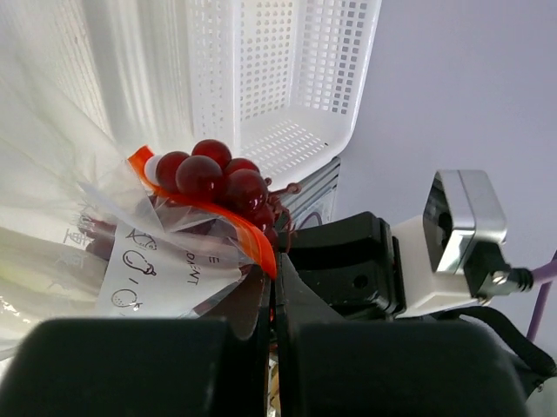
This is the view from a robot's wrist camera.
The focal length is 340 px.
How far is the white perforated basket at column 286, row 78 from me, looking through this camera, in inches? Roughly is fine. Around 20in.
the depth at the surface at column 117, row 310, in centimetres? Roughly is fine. Around 13cm.
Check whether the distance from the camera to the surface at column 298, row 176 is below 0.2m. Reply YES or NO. NO.
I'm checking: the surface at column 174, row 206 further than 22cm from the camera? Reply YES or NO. NO.
